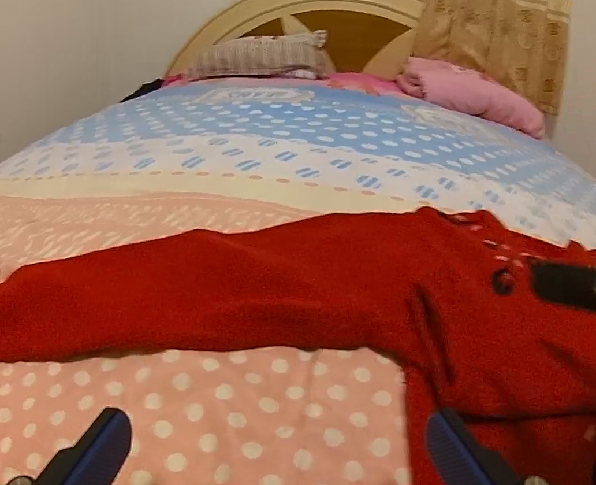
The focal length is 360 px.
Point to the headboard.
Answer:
(320, 2)

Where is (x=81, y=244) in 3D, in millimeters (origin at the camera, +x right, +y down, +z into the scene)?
(-196, -6, 282)

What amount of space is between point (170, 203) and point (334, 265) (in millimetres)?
189

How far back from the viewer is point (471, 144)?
0.69m

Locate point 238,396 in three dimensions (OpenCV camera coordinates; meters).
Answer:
(-0.030, 0.077, 0.165)

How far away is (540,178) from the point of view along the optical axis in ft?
1.96

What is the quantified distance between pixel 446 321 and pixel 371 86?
1273 mm

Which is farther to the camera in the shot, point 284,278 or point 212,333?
point 284,278

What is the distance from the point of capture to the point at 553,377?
0.16 m

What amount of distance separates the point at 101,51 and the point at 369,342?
7.434 ft

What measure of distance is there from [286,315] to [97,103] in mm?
2175

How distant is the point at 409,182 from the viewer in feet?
1.41

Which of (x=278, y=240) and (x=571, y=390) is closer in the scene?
(x=571, y=390)

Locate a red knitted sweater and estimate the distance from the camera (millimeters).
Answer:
[274, 296], 220 millimeters

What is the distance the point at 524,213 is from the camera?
0.42m

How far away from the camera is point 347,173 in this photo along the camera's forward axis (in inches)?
16.98

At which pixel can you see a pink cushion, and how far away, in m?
(476, 88), 1.118 m

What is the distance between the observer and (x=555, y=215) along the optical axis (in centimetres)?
43.1

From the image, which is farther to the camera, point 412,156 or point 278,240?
point 412,156

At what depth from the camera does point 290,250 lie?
271mm
